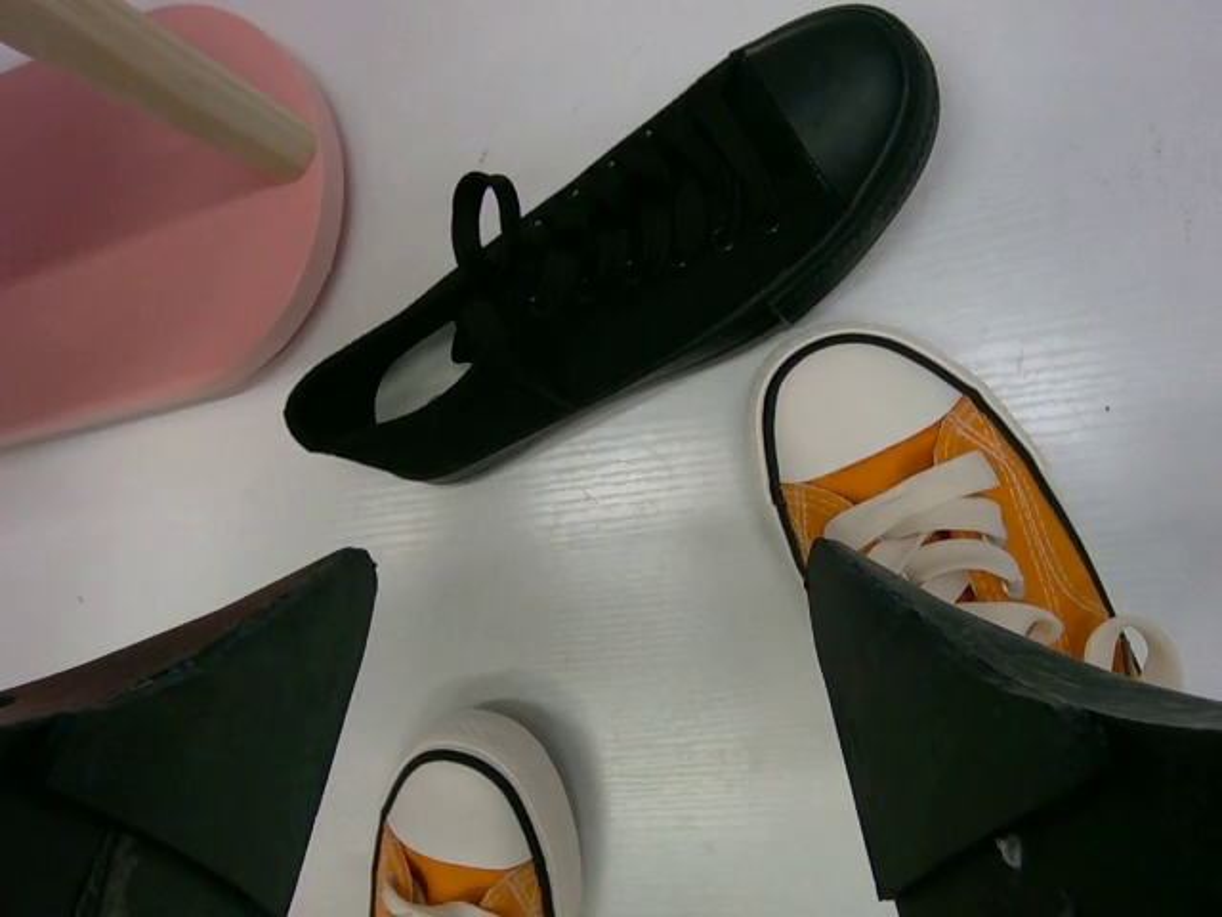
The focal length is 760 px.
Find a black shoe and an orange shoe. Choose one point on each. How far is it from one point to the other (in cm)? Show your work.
Black shoe: at (701, 237), depth ≈ 24.9 cm
Orange shoe: at (478, 841), depth ≈ 27.0 cm
Difference in the image plane ≈ 22.5 cm
Depth difference = 27.0 - 24.9 = 2.1 cm
Total distance = sqrt(difference in the image plane^2 + depth difference^2) = sqrt(22.5^2 + 2.1^2) = 22.6 cm
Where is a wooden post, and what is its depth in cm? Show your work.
Location: (100, 39)
Edge pixels: (142, 108), (176, 37)
Span in pixels = sqrt((176 - 142)^2 + (108 - 37)^2) = 79 px
Physical span ≈ 2.6 cm
Depth = focal length * physical span / span in pixels = 760 * 2.6 / 79 = 25.0 cm
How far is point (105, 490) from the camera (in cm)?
38.3
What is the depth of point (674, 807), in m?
0.296
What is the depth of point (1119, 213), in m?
0.258
